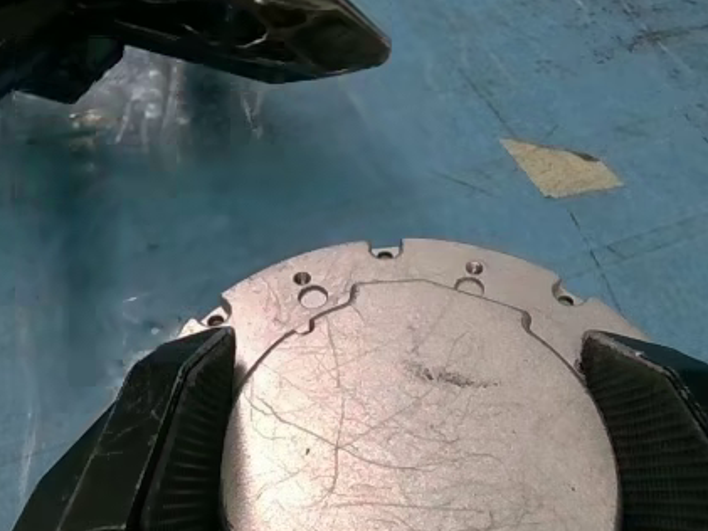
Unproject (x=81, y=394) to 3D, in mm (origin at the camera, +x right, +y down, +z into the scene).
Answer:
(-60, 28, 142)

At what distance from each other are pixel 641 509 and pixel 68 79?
154mm

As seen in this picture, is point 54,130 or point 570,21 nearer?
point 54,130

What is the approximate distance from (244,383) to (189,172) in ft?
0.338

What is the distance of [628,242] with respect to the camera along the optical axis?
0.573 feet

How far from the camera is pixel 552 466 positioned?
84mm

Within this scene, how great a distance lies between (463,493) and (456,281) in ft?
0.134

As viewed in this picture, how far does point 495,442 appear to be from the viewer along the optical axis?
3.40 inches

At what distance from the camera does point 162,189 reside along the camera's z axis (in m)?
0.179

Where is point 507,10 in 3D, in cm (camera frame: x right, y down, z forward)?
(5.4, -9.0, 23.9)

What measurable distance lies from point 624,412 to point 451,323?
0.027 m

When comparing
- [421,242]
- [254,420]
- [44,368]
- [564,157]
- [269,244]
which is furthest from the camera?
[564,157]

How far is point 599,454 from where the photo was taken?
0.086 metres

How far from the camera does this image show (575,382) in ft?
0.309

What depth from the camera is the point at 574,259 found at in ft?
0.560

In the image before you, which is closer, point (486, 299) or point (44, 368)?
point (486, 299)

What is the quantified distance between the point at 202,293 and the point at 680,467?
0.113 metres

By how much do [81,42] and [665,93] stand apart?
0.566 ft

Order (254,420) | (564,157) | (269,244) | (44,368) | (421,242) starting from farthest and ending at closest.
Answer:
(564,157)
(269,244)
(44,368)
(421,242)
(254,420)

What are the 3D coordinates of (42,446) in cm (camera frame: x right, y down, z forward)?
(-6.5, 3.8, 13.4)

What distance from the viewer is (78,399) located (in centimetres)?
14.1

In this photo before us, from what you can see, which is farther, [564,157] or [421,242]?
[564,157]

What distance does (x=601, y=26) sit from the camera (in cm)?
23.6
